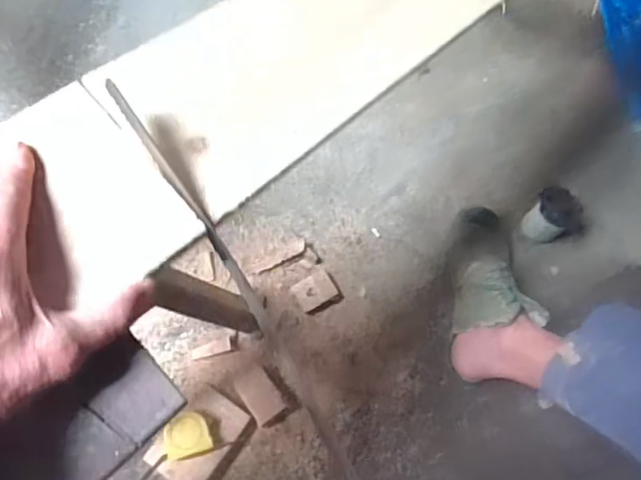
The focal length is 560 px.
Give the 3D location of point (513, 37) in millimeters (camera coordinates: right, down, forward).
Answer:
(332, -347, 959)

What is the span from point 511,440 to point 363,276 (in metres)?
0.31

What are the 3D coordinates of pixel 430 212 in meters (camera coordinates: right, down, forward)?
(0.176, -0.044, 0.893)

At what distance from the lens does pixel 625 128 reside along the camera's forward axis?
0.96 metres

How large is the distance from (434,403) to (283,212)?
36.1cm

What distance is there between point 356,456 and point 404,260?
0.29 m

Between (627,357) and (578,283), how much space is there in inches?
12.36

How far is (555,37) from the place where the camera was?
0.95 metres

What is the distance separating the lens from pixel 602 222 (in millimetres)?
886

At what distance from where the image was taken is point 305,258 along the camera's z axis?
2.752ft

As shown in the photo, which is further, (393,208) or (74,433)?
(393,208)

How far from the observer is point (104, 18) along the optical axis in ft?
3.16

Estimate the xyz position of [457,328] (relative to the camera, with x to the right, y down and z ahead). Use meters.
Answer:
(0.190, 0.123, 0.773)

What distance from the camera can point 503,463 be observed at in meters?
0.75

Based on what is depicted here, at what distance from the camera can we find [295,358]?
794 mm

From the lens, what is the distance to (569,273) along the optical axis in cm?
86.0

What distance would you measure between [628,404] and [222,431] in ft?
1.55

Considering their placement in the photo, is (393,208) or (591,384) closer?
(591,384)

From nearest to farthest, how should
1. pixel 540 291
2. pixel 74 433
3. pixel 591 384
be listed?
pixel 74 433
pixel 591 384
pixel 540 291

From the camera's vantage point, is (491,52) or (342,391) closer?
(342,391)

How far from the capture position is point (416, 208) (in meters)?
0.89

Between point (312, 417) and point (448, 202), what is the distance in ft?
1.30

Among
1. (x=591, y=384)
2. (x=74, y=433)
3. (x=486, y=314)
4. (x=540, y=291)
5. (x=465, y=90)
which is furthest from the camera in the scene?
(x=465, y=90)
